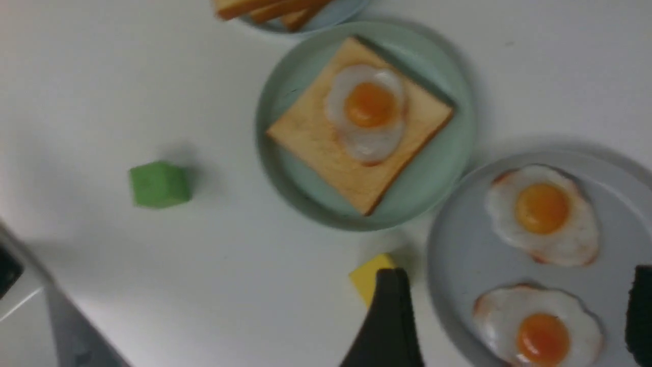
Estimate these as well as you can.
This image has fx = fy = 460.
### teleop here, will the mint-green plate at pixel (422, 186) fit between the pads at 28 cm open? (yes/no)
yes

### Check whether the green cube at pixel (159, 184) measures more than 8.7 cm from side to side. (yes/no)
no

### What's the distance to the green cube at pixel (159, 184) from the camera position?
About 40.6 cm.

